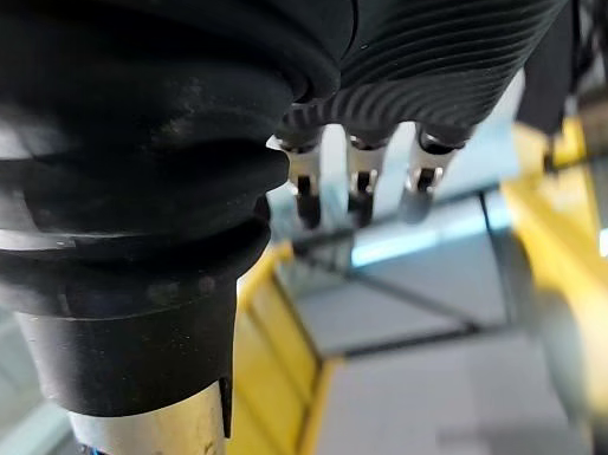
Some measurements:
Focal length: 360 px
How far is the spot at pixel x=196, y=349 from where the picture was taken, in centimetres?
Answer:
7.1 centimetres
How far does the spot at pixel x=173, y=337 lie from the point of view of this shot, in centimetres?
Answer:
6.7 centimetres
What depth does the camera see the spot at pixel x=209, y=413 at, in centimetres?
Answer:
7.9 centimetres
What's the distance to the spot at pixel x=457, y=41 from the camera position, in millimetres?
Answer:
78 millimetres
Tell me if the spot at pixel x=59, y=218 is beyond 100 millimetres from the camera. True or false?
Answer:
false
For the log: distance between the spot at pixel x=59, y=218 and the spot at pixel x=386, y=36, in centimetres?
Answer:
6.6 centimetres
